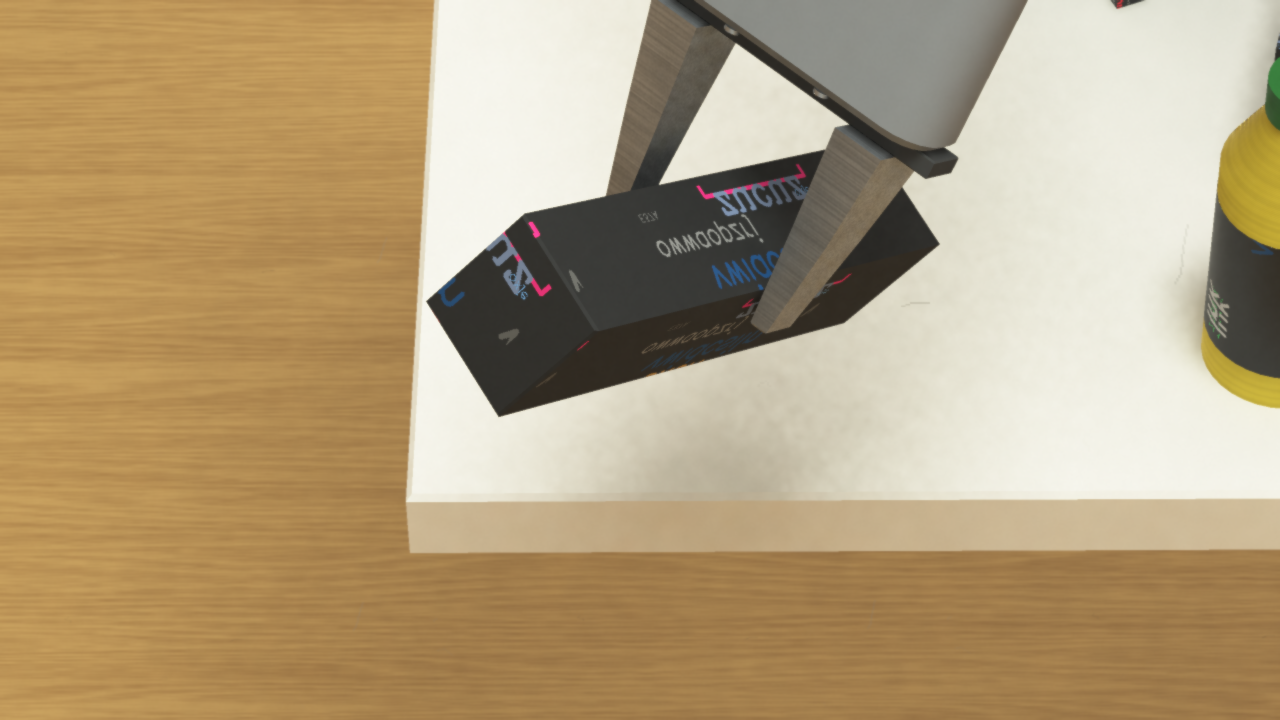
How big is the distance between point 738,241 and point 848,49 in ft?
0.242

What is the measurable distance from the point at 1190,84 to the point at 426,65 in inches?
54.18

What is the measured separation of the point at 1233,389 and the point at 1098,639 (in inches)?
43.82

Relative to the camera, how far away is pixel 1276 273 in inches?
61.00

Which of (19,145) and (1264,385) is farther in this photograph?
(19,145)

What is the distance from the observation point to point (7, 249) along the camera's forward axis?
292.8 cm

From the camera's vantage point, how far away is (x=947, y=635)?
270.3 centimetres

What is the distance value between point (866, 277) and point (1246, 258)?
0.184 meters

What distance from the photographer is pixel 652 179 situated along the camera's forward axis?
138.7cm

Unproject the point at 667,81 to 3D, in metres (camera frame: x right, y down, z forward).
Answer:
(0.008, -0.080, 1.362)

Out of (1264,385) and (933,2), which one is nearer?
(933,2)

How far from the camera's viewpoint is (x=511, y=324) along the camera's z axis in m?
1.305

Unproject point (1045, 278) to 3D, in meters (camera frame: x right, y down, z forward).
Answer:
(0.141, -0.028, 1.639)

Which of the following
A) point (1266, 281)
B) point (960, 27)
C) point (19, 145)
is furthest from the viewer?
point (19, 145)

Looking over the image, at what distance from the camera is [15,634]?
2.715m

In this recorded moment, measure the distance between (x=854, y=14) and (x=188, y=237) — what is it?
1.649m

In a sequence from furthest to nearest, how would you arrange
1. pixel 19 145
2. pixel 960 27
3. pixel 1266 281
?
pixel 19 145, pixel 1266 281, pixel 960 27

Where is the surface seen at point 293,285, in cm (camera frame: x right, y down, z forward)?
(-21.3, -4.6, 290.3)

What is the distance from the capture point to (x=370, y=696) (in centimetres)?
267.9

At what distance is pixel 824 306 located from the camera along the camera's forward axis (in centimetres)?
142.6

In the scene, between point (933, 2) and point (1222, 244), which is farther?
point (1222, 244)

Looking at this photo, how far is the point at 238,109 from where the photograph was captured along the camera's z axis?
3.011 m

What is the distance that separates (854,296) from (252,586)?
133.9 cm
